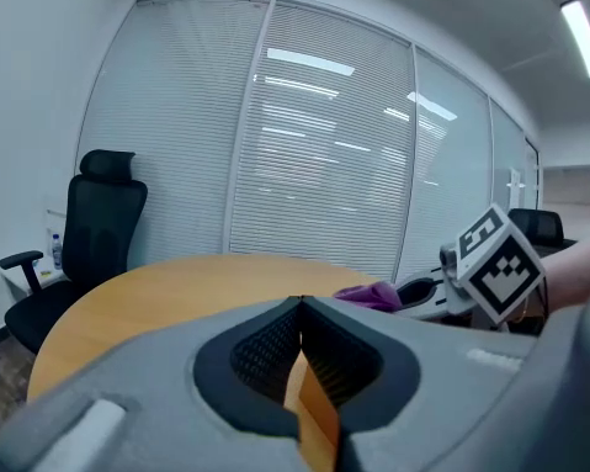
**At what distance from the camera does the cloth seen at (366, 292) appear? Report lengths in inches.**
The depth is 8.2 inches.

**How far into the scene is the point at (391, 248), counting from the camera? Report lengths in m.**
I'd estimate 1.184 metres.

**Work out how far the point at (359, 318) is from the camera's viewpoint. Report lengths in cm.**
Approximately 7.8 centimetres.

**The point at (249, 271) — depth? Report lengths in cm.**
71.8 centimetres or so.

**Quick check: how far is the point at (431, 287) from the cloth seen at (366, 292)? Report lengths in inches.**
The distance is about 3.2 inches.

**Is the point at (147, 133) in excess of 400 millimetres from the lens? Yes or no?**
Yes

